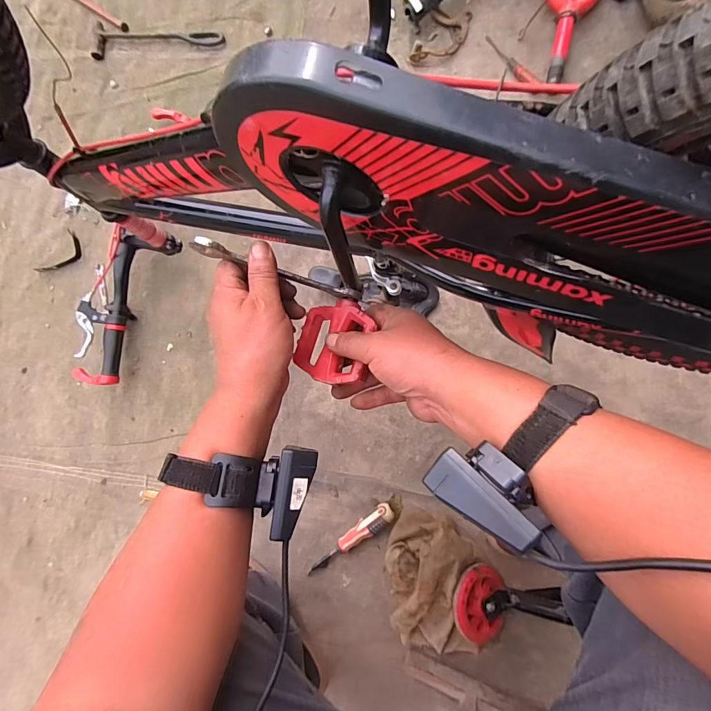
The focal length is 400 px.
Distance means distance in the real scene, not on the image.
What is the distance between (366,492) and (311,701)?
1.227 feet

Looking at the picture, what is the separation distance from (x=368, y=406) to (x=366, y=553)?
17.77 inches

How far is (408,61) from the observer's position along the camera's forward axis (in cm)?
75.9

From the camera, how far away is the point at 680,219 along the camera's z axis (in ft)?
0.620

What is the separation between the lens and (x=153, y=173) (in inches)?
16.11

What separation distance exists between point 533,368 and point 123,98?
0.969 meters

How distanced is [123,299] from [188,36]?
560 millimetres

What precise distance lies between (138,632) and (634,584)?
27.1 centimetres

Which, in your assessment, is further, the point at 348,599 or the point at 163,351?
the point at 163,351

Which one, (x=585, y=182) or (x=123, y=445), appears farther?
(x=123, y=445)

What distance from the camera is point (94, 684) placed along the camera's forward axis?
0.712ft

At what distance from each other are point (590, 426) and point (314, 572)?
0.630m

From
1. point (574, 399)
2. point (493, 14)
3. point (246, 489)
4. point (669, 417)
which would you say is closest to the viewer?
point (574, 399)

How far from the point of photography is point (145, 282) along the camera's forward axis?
2.619 ft

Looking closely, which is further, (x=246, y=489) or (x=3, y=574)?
(x=3, y=574)

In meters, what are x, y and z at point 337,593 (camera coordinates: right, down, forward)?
(-0.032, 0.418, 0.703)

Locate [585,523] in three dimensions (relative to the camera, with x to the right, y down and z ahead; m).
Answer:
(0.123, 0.090, 0.214)

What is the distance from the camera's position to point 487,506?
0.770 feet

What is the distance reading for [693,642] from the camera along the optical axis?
185 millimetres

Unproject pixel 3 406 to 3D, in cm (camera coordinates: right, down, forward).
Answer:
(-71.5, 10.3, 81.6)

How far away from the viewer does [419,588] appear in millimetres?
610

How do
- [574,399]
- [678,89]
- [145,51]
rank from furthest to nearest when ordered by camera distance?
[145,51] → [574,399] → [678,89]

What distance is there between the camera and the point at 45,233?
2.697 ft
